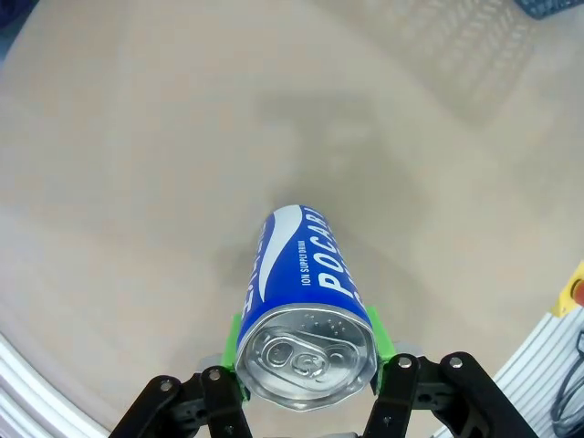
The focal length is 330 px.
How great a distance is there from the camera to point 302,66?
0.707 ft

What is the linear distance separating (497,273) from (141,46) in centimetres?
34.7

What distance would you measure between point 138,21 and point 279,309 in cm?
25.3

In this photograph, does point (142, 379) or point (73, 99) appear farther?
point (142, 379)

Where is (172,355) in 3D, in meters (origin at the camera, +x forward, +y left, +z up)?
(0.262, 0.110, -0.104)

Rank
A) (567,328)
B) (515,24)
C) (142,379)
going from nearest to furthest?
(515,24), (142,379), (567,328)

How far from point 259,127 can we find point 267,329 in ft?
0.53

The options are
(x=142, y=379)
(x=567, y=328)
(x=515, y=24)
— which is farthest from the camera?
(x=567, y=328)

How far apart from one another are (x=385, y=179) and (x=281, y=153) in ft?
0.25

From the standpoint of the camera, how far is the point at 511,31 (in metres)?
0.20

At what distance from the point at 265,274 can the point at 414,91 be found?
0.18m

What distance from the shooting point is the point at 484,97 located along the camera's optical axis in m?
0.22

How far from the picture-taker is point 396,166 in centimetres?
23.0

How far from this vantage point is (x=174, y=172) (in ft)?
0.76

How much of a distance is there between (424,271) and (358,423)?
0.16m

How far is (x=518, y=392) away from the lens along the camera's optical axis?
0.43 m

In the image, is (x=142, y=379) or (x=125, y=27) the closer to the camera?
(x=125, y=27)

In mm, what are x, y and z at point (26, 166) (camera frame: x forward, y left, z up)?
(228, 254, 64)

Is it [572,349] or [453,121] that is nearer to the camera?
[453,121]

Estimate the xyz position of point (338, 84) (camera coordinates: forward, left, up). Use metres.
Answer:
(0.218, -0.029, 0.108)

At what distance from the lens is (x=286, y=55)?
0.21m

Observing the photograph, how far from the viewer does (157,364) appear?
264 millimetres

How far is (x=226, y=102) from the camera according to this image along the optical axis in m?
0.22
